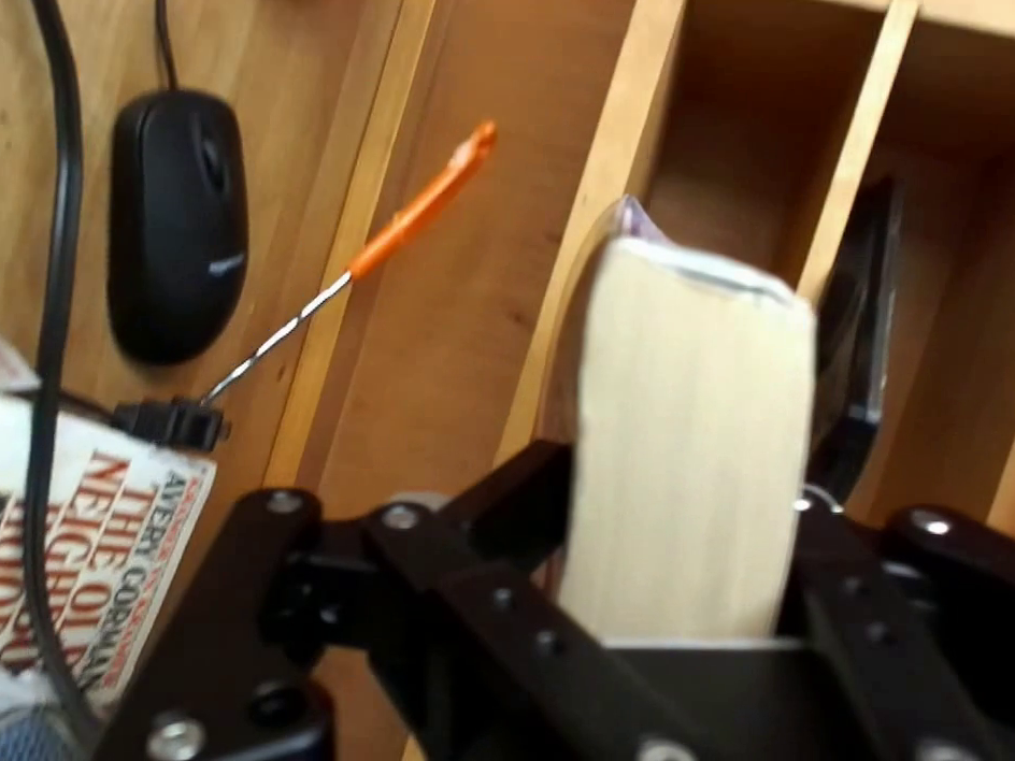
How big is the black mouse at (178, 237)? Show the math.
Actual span ≈ 10.1 cm
Endpoints: (174, 362), (184, 89)
Span in pixels = √((184 − 174)² + (362 − 89)²) = 273 px
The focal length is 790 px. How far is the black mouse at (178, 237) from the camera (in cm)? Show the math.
Depth = focal length × actual span / span in pixels = 790 × 10.1 / 273 = 29.2 cm
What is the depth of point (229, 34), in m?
0.31
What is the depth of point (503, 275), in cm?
46.3
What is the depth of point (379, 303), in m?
0.47
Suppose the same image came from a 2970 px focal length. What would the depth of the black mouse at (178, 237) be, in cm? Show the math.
Depth = focal length × actual span / span in pixels = 2970 × 10.1 / 273 = 109.9 cm
